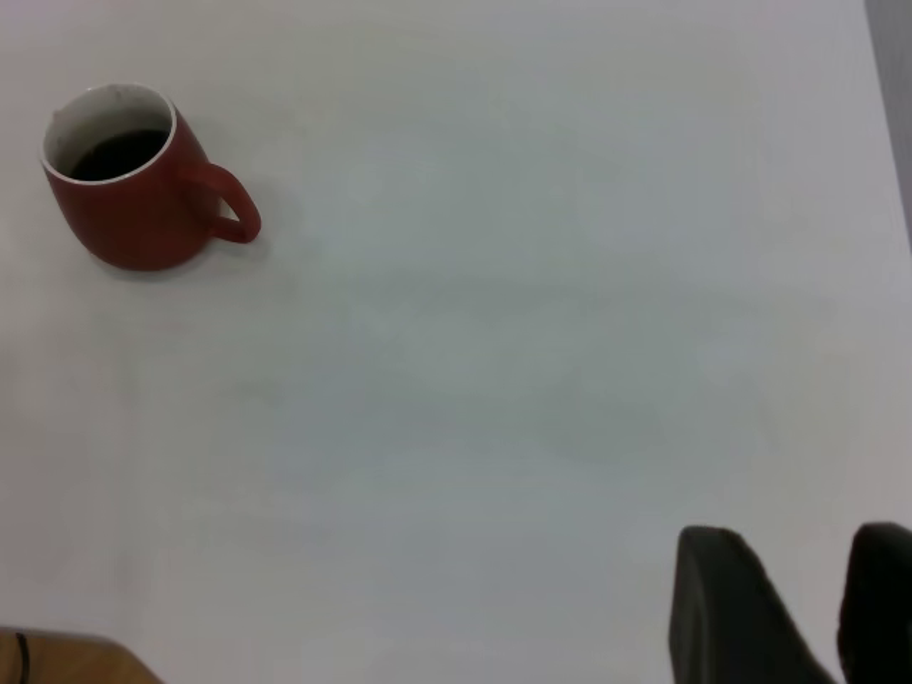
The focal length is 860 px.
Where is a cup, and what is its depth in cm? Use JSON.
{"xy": [150, 217], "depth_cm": 52.3}
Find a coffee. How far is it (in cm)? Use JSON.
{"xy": [124, 153], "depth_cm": 54.3}
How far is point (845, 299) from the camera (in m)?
0.55
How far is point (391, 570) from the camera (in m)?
0.47
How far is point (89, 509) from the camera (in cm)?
48.8
